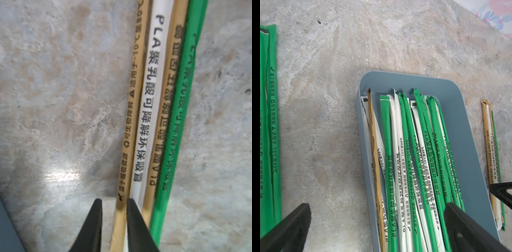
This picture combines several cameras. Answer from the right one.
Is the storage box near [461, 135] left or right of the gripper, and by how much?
0.137 m right, approximately.
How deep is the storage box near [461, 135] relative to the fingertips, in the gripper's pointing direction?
About 0.142 m, forward only.
